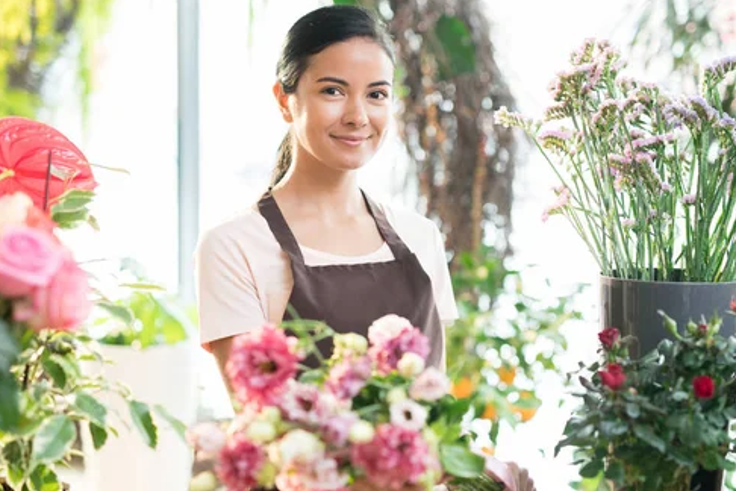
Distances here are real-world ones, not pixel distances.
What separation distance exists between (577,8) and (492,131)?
1.50ft

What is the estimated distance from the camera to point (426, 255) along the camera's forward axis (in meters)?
1.87

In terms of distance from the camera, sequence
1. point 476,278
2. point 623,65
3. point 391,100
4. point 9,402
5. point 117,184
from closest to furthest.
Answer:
1. point 9,402
2. point 623,65
3. point 391,100
4. point 476,278
5. point 117,184

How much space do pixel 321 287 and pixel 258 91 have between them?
2.34 m

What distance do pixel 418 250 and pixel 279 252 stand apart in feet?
0.95

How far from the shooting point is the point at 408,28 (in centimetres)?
297

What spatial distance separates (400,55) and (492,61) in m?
0.28

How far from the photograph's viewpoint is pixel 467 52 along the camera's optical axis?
9.68 ft

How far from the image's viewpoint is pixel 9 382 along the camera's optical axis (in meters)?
0.81

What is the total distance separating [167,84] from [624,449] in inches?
127

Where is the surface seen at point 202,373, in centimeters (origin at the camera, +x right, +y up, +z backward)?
(-64, -50, -393)

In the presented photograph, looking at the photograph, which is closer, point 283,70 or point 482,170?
point 283,70

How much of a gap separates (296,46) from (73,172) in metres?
0.55

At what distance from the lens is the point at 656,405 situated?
3.51 feet

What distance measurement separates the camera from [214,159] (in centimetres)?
398

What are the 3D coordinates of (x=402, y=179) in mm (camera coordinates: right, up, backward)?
(106, 205, -3144)

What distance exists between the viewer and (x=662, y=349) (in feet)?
3.71

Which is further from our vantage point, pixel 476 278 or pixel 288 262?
pixel 476 278

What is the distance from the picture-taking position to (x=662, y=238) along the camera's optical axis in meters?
1.32

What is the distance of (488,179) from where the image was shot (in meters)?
3.10

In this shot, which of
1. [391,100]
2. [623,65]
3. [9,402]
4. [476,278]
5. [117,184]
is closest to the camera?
[9,402]

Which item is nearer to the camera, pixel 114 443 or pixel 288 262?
pixel 288 262

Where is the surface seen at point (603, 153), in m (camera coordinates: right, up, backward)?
(0.31, 0.12, -1.32)
